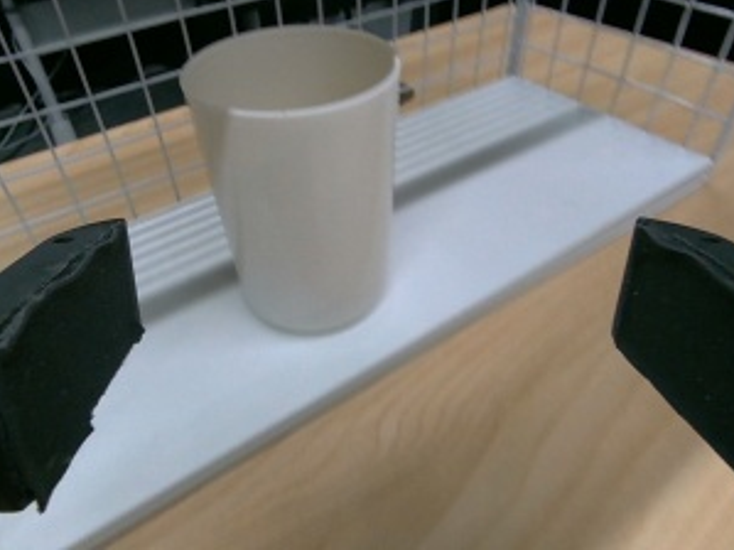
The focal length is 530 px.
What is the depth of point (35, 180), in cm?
34.6
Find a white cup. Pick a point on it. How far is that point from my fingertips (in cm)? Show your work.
Where the fingertips would meet: pixel (365, 232), depth: about 10.8 cm
White cup: pixel (288, 87), depth: about 21.5 cm
Ahead = object depth - fingertip depth = 21.5 - 10.8 = 10.7 cm
Right of the fingertips: about -2.6 cm
Down from the fingertips: about -6.4 cm
Straight-line distance = sqrt(ahead^2 + right^2 + down^2) = sqrt(10.7^2 + (-2.6)^2 + (-6.4)^2) = 12.7 cm
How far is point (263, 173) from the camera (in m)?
0.163
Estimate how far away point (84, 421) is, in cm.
7.5
